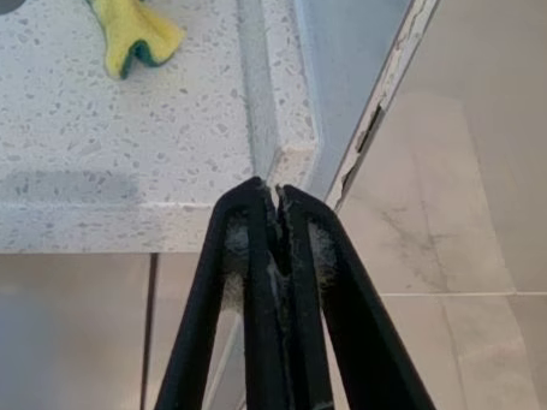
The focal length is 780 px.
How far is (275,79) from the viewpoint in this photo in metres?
0.296

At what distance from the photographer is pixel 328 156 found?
268 mm

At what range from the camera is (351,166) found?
25.0 cm

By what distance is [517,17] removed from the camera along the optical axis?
0.197m

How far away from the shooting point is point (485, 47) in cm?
20.6

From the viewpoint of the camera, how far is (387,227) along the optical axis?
28.0cm

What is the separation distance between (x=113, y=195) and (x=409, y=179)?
0.109 m

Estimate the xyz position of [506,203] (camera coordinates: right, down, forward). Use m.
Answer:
(0.080, 0.000, 0.274)

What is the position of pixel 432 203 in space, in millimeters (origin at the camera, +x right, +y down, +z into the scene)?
(54, 0, 270)

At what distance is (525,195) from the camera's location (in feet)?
0.886

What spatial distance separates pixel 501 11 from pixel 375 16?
3.8 centimetres

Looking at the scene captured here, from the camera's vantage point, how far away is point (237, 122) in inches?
12.41

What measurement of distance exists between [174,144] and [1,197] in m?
0.070

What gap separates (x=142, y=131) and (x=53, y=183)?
0.138 feet

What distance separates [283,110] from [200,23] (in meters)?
0.079

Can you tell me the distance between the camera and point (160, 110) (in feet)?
1.032

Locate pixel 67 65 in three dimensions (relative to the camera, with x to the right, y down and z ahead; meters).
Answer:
(-0.086, -0.058, 0.320)

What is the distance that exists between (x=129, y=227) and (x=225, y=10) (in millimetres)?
116
